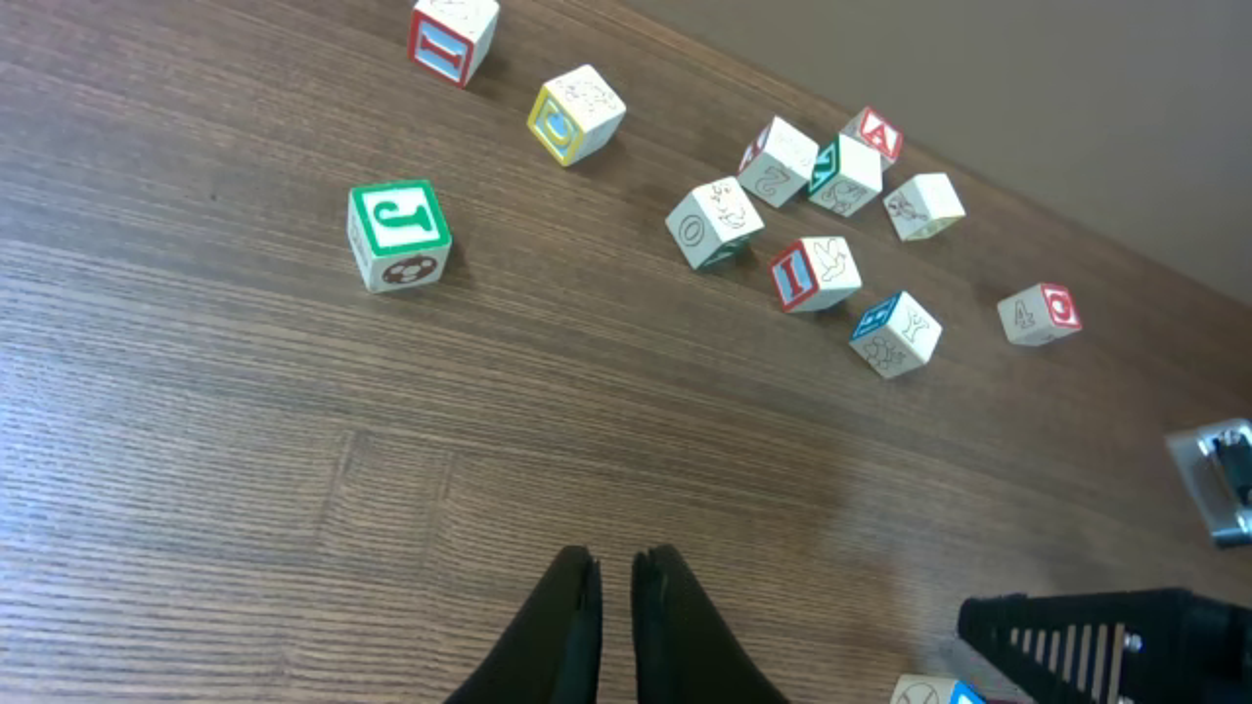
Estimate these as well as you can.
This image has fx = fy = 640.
**How far off is the green-faced cube @ (398,225) from whoever took this picture? Roughly is fine.**
9 inches

**How far off is the red-faced cube @ (454,51) from whoever took this picture? Roughly is fine.**
11 inches

**Does a 3 inches opening suffice to grasp the green-faced cube @ (398,225) across its width?**
yes

**Next, the distance between the green-faced cube @ (398,225) and the red-faced cube @ (454,51). Roughly is fine.**
4 inches

